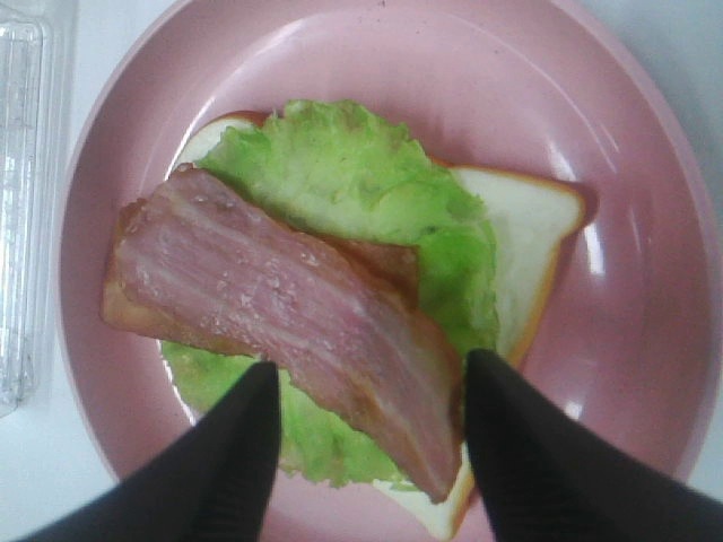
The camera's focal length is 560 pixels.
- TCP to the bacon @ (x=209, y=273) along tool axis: 0.060 metres.
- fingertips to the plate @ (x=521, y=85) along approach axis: 0.066 metres.
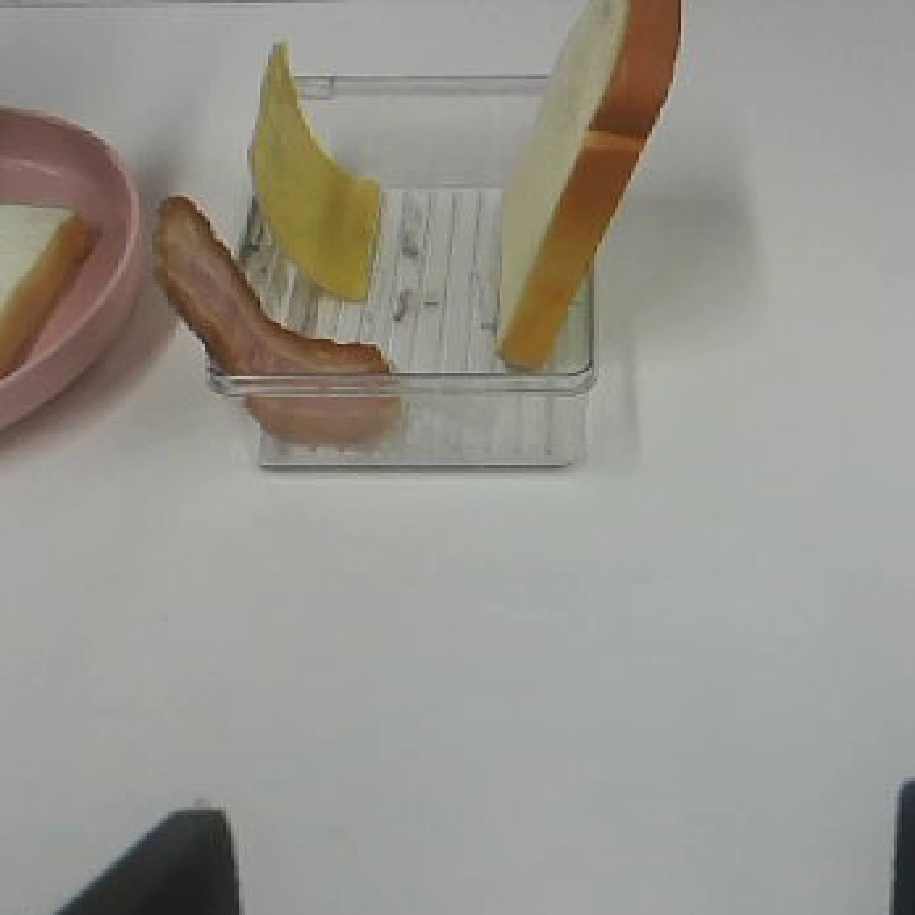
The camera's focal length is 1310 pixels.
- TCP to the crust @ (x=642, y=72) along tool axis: 0.319 metres.
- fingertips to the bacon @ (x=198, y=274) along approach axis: 0.335 metres.
